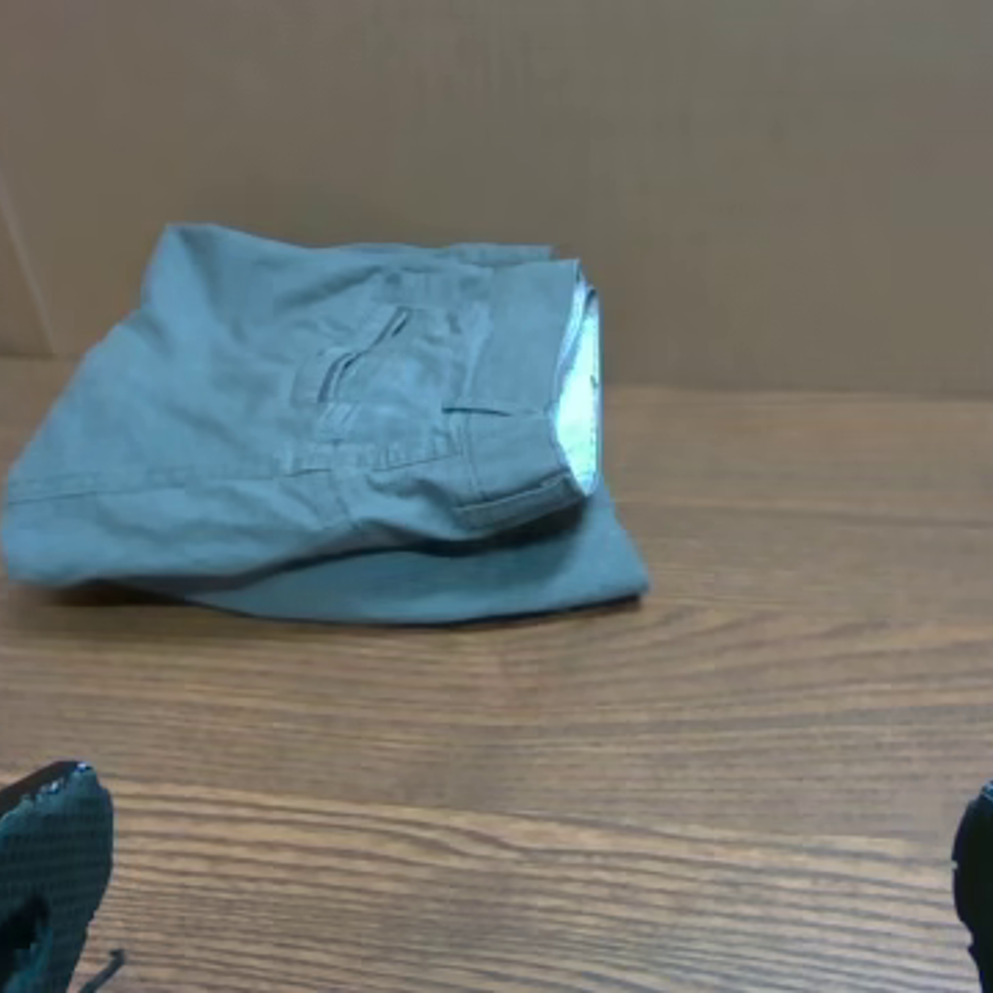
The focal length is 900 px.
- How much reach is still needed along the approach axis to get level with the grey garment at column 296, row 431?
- About 11.3 inches along the axis.
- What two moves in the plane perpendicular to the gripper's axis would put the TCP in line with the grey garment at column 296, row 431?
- Move 4.1 inches left and 2.8 inches down.
